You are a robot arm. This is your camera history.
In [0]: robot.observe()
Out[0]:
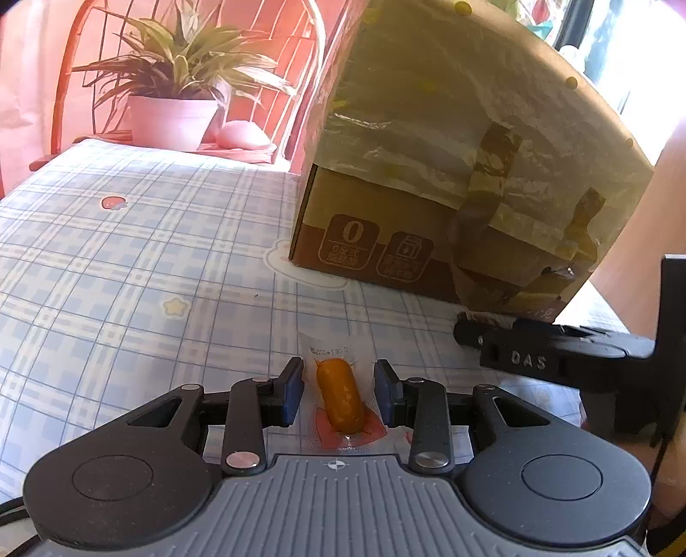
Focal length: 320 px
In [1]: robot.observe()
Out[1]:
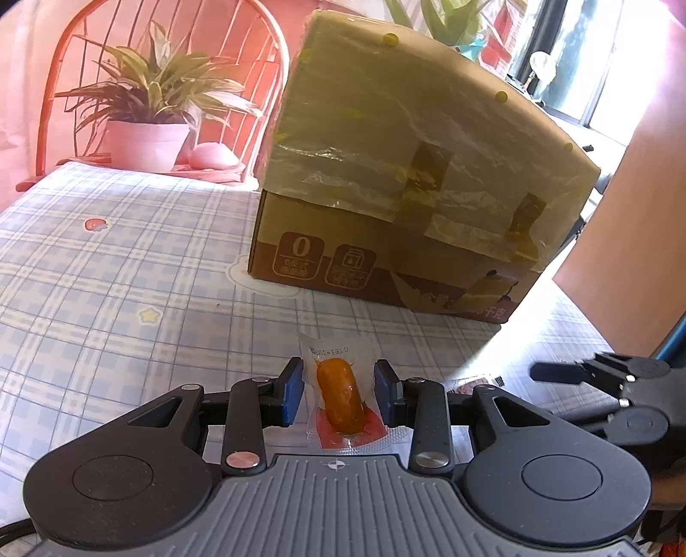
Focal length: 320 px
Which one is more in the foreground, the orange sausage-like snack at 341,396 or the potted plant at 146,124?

the orange sausage-like snack

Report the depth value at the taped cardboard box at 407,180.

21.4 centimeters

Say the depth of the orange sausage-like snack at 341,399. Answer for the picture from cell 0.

13.8 centimeters

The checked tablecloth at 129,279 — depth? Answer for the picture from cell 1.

21.5 centimeters

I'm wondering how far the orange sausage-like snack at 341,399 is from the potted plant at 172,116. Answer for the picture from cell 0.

44.8 centimeters

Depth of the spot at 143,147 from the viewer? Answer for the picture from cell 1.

39.5 centimeters

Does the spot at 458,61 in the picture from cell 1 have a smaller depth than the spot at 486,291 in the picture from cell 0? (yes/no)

yes

